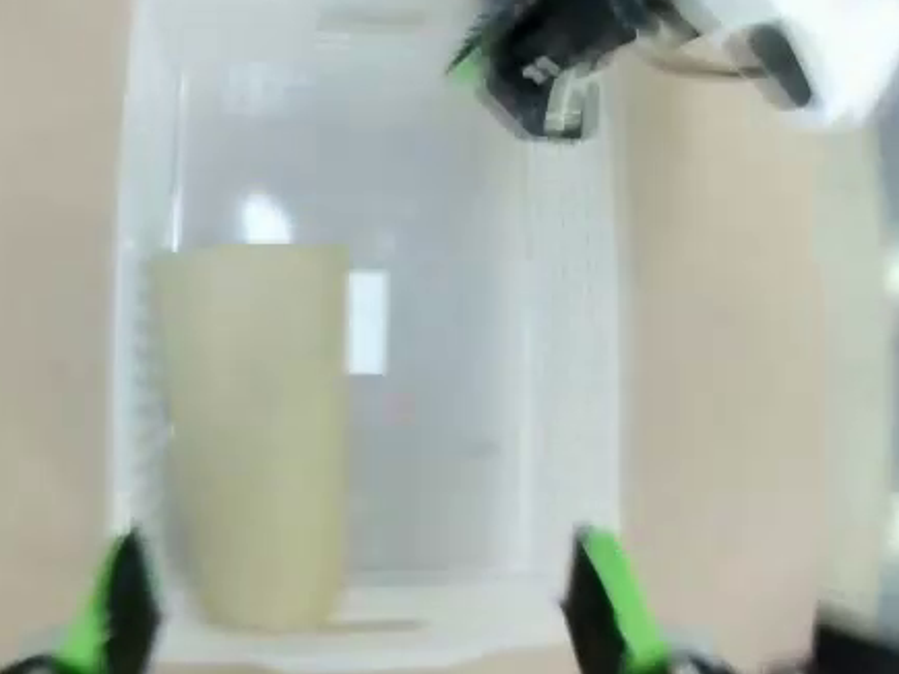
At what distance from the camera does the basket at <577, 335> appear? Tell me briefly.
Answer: 15.5 inches, roughly.
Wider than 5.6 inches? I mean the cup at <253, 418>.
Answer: no
